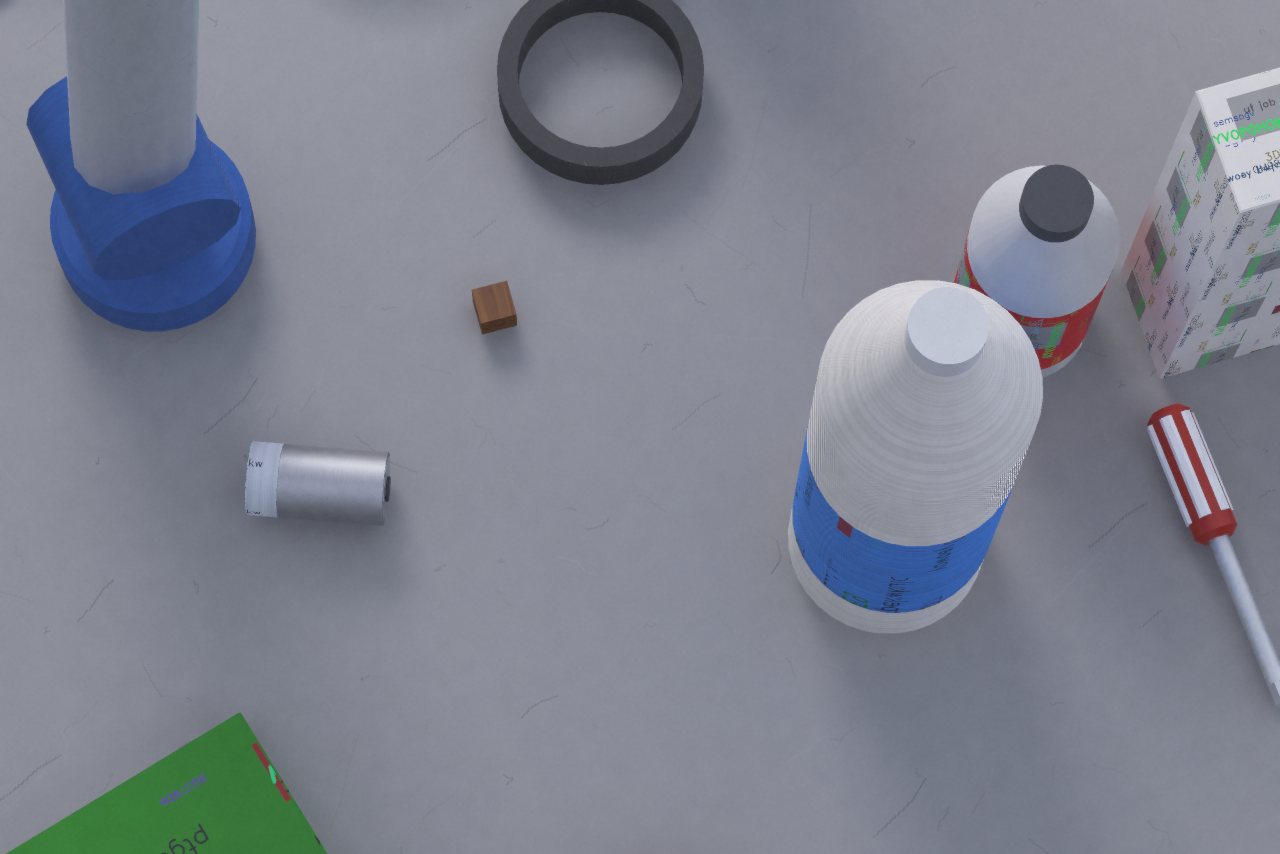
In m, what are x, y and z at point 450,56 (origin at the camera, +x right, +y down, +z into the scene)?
(-0.088, -0.172, 1.778)

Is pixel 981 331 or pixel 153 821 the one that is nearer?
pixel 981 331

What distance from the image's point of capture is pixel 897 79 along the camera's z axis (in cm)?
177.7

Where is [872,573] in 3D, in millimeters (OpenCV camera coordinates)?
(97, 61, 1607)

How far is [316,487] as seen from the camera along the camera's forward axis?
5.531 ft

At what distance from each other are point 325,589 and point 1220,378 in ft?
1.36

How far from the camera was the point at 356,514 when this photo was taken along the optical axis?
169.1 cm

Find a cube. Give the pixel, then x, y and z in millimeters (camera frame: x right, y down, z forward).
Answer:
(494,307), at (-66, -54, 1726)

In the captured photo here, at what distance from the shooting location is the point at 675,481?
1722 mm

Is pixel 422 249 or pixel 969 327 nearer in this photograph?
pixel 969 327

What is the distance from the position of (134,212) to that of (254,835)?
0.892ft

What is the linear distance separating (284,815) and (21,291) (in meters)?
0.28

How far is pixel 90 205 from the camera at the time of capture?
1627 millimetres

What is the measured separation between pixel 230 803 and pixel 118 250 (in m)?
0.24

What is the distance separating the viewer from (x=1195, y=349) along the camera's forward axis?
1706 mm

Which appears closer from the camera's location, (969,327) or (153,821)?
(969,327)

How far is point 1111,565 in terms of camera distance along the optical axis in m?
1.71

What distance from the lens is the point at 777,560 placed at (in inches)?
67.40
